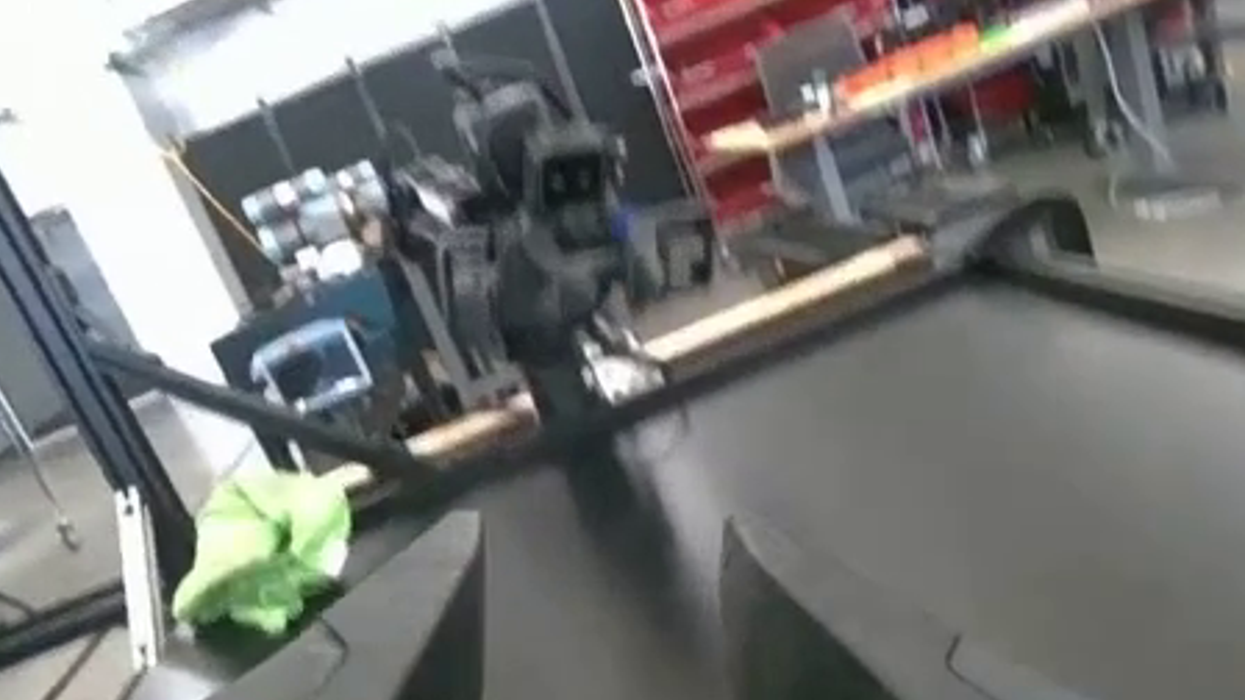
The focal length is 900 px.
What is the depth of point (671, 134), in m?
3.93
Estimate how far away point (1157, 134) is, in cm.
294.7
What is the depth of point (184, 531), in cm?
75.2
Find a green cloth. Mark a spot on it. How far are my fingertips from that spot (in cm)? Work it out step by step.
Where the fingertips would meet: at (612, 543), depth ≈ 10.9 cm
Green cloth: at (273, 523), depth ≈ 67.6 cm
Forward = object depth - fingertip depth = 67.6 - 10.9 = 56.7 cm
Right of the fingertips ≈ -19.9 cm
Down from the fingertips ≈ 8.2 cm
Distance = sqrt(forward^2 + right^2 + down^2) = sqrt(56.7^2 + (-19.9)^2 + 8.2^2) = 60.6 cm
